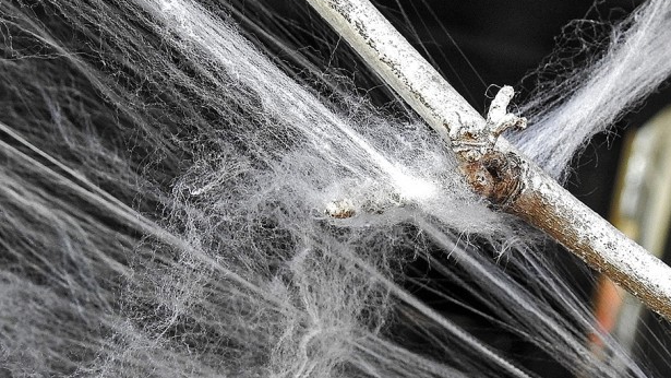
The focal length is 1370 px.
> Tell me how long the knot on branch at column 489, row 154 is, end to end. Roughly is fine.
2 centimetres
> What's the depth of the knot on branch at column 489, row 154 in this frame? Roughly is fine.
22 centimetres
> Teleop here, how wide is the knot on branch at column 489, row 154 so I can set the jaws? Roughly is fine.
1 centimetre
